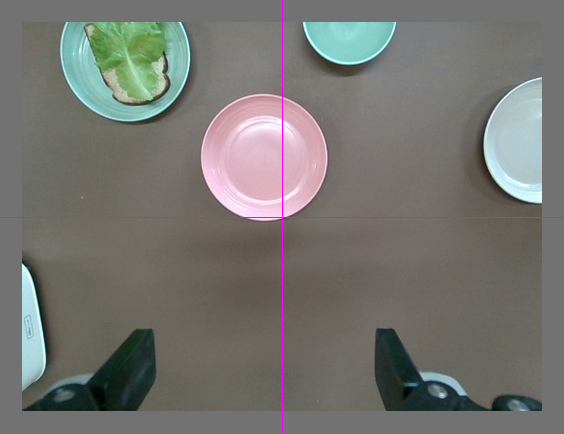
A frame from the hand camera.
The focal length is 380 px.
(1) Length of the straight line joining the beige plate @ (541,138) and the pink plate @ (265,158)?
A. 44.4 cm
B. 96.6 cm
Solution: A. 44.4 cm
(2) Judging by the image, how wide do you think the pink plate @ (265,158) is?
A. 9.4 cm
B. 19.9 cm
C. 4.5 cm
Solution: B. 19.9 cm
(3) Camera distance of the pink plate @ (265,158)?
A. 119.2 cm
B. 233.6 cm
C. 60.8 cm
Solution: C. 60.8 cm
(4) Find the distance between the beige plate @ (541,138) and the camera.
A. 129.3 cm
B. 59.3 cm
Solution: B. 59.3 cm
